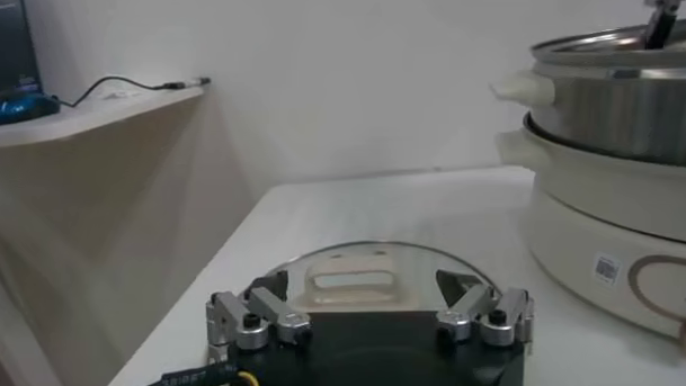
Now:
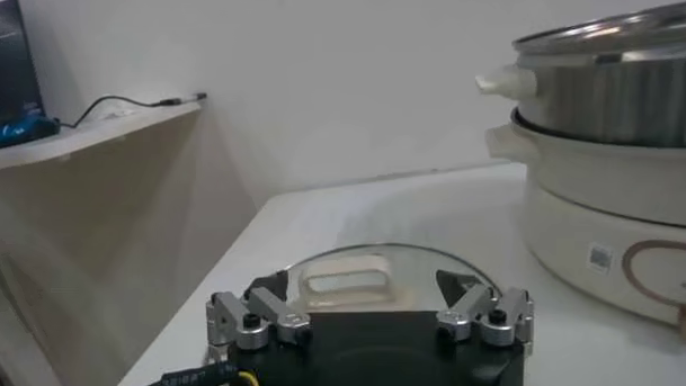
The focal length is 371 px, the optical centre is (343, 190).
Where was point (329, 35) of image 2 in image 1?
[339, 27]
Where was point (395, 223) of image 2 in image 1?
[397, 221]
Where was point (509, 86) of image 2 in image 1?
[527, 93]
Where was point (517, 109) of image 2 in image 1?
[529, 115]
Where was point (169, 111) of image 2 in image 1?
[172, 96]
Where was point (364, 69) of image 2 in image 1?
[372, 63]
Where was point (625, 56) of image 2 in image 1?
[644, 73]
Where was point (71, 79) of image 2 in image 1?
[71, 56]
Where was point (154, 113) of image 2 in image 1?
[157, 96]
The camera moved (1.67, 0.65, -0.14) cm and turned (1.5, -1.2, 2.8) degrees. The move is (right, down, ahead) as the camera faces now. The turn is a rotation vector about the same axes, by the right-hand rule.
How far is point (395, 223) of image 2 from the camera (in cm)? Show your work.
Same point in image 1: (397, 221)
Lens distortion: small
With the camera's turn undone = (397, 221) rotated by (-1.5, 1.2, -2.8) degrees = (407, 228)
Parallax in x = 407 - 395 = 12 px
Pixels from centre = 407 - 343 = 64 px
Depth = (focal length * move right - pixels from centre * move ahead) / parallax = (371 * 1.67 - 64 * (-0.14)) / 12 = (619.57 - (-8.96)) / 12 = 628.53 / 12 = 52.4 cm
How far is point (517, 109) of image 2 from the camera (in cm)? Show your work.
Same point in image 1: (529, 115)
Lens distortion: small
With the camera's turn undone = (529, 115) rotated by (-1.5, 1.2, -2.8) degrees = (534, 115)
Parallax in x = 534 - 517 = 17 px
Pixels from centre = 534 - 343 = 191 px
Depth = (focal length * move right - pixels from centre * move ahead) / parallax = (371 * 1.67 - 191 * (-0.14)) / 17 = (619.57 - (-26.74)) / 17 = 646.31 / 17 = 38.0 cm
